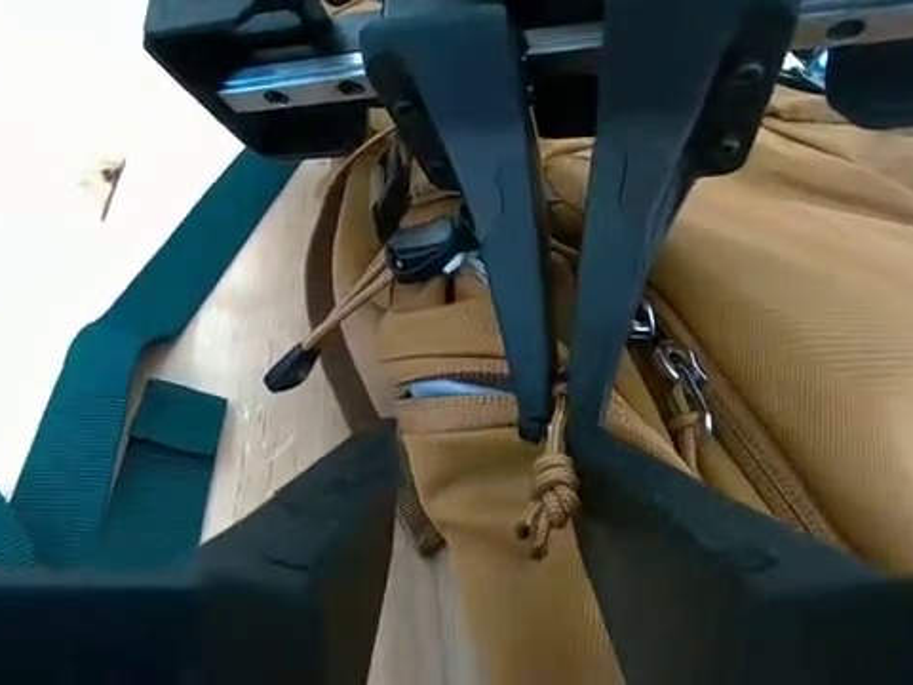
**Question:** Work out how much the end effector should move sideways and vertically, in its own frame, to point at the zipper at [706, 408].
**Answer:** 0.067 meters to the right and 0.022 meters down

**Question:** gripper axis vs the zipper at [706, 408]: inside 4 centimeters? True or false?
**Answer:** False

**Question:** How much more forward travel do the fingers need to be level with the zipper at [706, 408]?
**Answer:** Around 0.058 meters

